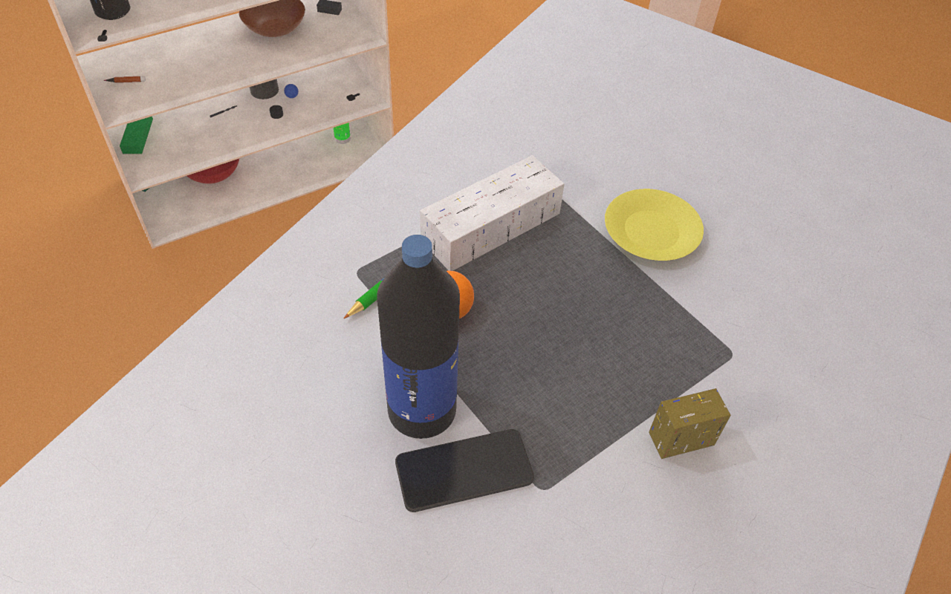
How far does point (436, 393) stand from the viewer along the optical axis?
95.4cm

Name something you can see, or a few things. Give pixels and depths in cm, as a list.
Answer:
- plate [654, 224]: 126.7 cm
- phone [463, 470]: 99.4 cm

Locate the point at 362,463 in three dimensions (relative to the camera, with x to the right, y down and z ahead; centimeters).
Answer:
(-13.8, 20.3, 100.5)

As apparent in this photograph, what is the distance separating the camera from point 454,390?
3.254 feet

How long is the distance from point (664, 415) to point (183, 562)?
57.8 cm

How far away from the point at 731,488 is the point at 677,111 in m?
0.715

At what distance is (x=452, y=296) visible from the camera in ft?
2.817

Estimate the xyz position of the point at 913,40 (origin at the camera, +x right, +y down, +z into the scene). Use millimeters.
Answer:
(1583, -928, 2978)

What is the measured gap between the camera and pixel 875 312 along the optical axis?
1180mm

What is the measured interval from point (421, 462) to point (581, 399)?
22.6 centimetres

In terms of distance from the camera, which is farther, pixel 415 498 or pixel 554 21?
pixel 554 21

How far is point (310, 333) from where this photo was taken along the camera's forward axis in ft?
3.686

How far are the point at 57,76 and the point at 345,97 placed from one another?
106.4 cm

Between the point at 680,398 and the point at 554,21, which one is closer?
the point at 680,398

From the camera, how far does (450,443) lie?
3.334 ft

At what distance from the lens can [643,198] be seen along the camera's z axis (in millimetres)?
1290

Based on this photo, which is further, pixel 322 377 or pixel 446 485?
pixel 322 377

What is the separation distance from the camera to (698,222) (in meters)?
1.255
